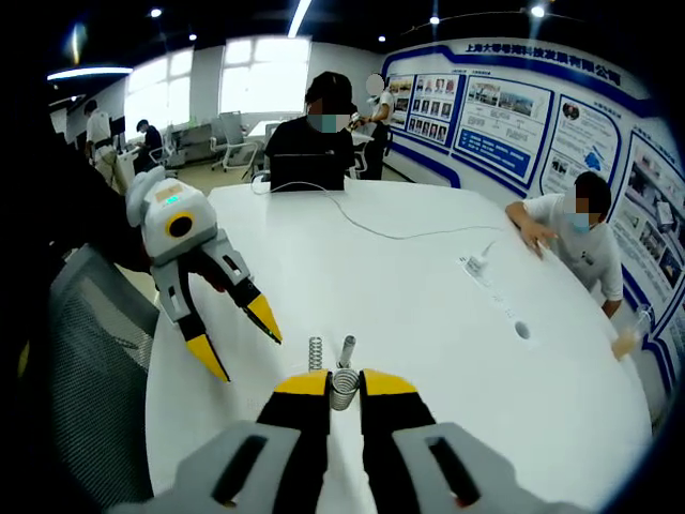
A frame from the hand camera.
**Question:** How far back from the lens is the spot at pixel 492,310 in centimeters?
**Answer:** 35.2cm

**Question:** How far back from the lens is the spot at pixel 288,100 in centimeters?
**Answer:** 339.2cm

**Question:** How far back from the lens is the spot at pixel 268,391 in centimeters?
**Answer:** 21.2cm

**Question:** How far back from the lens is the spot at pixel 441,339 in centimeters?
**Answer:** 29.5cm

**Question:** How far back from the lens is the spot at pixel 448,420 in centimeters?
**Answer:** 20.0cm

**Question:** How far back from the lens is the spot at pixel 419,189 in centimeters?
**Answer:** 81.3cm

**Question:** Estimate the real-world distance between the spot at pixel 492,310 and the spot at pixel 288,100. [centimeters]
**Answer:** 465.1cm

